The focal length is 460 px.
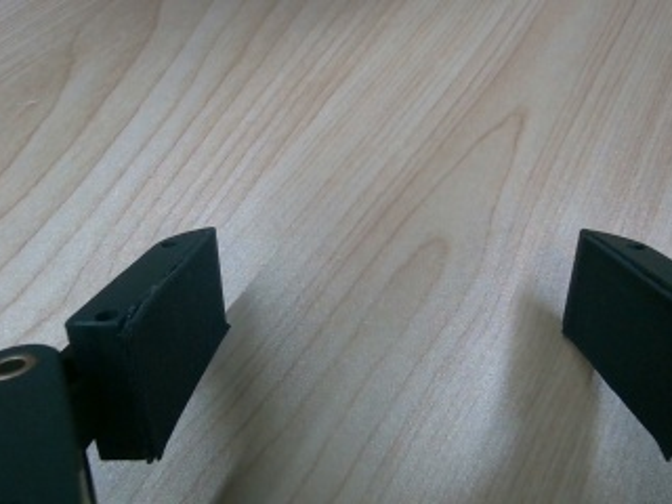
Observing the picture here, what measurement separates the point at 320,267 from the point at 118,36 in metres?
0.105

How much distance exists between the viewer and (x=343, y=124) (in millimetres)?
129

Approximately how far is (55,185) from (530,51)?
0.143m

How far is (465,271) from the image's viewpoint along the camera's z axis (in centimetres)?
10.8

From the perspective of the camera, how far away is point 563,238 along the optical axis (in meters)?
0.111

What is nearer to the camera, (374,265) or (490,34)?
(374,265)

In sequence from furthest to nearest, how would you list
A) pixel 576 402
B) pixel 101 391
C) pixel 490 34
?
pixel 490 34, pixel 576 402, pixel 101 391

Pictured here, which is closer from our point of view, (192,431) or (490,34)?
(192,431)

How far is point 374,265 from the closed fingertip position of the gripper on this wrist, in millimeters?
6

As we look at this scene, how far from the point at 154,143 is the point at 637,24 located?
15.7 cm

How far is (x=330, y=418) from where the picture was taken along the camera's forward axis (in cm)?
9.5

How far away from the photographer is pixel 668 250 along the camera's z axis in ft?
0.355

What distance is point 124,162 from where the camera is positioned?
4.96 inches

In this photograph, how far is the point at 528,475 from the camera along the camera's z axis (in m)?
0.089

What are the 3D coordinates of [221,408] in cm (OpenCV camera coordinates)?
(-2.4, 3.3, 9.7)

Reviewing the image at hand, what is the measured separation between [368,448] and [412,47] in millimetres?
117

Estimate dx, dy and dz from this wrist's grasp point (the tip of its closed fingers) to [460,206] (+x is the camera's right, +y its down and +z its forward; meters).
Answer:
(0.017, -0.014, 0.005)

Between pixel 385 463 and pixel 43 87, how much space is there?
0.142 metres

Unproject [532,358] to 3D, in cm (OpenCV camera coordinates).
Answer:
(4.4, 2.3, 9.9)

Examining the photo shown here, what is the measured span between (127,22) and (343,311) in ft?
0.400

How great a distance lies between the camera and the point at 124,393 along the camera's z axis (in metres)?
0.063

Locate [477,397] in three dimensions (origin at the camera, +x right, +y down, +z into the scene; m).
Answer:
(0.030, 0.031, 0.095)

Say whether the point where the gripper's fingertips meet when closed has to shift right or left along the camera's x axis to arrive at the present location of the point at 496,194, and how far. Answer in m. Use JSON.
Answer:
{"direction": "right", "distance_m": 0.026}

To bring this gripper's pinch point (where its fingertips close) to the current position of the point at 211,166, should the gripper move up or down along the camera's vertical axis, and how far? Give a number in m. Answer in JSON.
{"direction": "up", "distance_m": 0.025}

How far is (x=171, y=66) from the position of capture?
0.142m

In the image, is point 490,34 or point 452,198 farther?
point 490,34

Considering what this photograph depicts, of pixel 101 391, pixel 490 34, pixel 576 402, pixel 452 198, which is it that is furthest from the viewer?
pixel 490 34
